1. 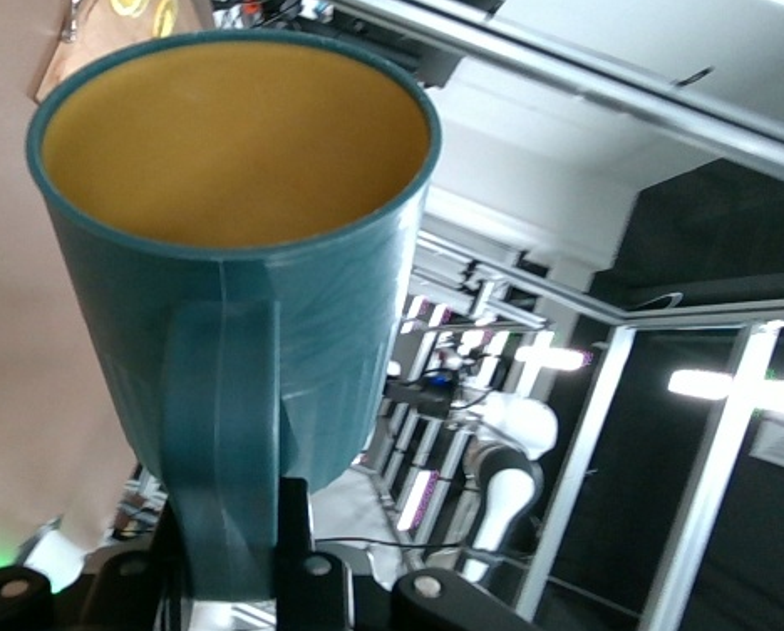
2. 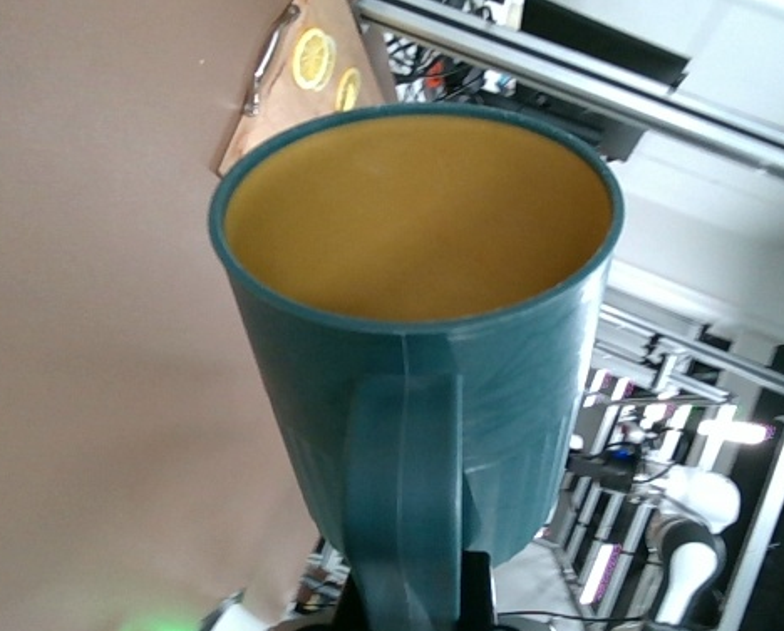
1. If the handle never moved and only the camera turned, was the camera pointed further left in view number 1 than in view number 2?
no
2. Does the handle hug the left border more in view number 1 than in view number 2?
yes
